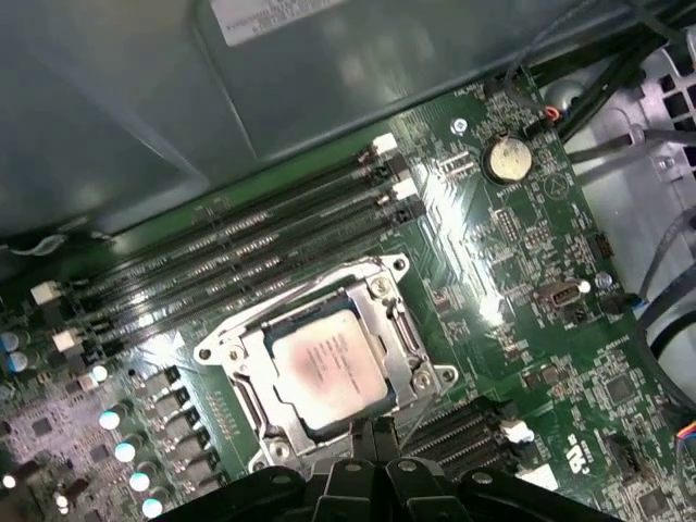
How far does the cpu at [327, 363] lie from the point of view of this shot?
18.5 centimeters

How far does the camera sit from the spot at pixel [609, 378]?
20.6 centimeters

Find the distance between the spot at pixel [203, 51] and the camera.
8.8 centimeters

